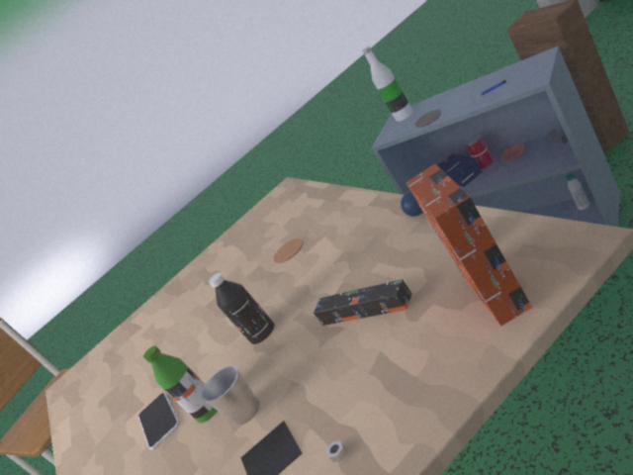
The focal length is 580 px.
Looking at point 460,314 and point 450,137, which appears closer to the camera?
point 460,314

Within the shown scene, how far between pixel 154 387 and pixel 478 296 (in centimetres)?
80.0

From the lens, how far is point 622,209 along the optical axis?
2.125 m

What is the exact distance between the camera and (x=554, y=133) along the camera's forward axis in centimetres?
208.5

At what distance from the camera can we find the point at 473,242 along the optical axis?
811 millimetres

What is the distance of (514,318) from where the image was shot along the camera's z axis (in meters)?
0.874

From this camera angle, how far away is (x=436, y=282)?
3.457 feet

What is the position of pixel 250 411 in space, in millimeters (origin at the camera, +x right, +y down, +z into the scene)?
(-119, 313, 1047)

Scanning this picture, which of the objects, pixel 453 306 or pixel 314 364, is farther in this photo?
pixel 314 364

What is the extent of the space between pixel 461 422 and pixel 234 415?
1.411 feet

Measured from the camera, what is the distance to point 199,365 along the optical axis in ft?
4.322

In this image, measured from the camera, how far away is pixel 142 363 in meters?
1.495

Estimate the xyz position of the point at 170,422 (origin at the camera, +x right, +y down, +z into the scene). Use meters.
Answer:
(-0.298, 0.377, 1.185)

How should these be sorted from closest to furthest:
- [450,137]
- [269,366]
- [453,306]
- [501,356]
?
[501,356] → [453,306] → [269,366] → [450,137]

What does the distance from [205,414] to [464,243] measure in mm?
620

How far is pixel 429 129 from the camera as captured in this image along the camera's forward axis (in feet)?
6.696

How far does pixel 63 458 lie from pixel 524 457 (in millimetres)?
1183
